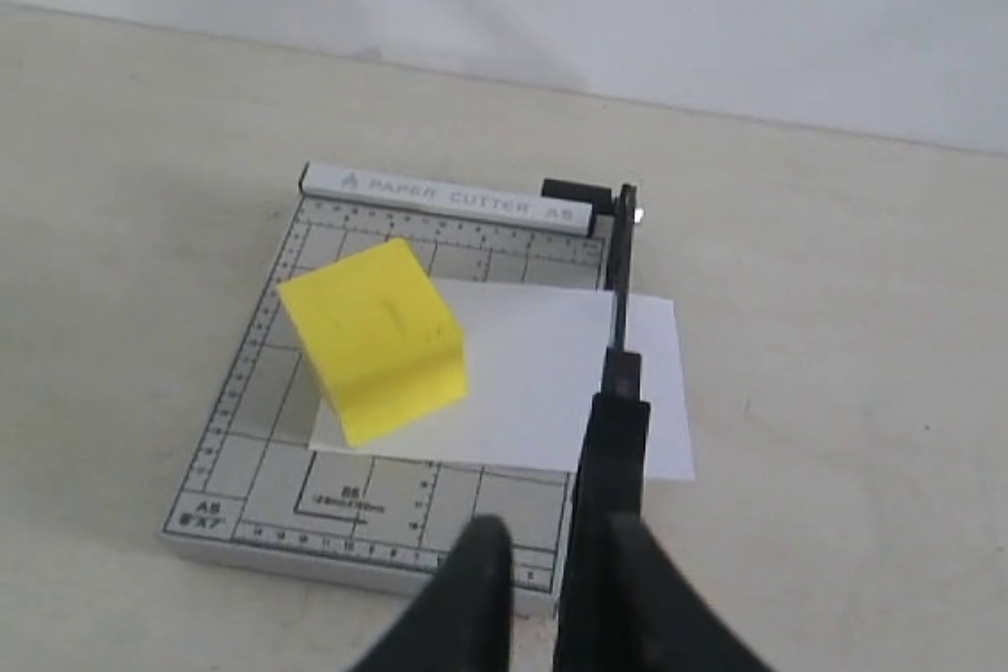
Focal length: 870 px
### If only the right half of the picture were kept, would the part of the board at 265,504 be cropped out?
yes

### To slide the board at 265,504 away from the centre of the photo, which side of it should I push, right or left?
right

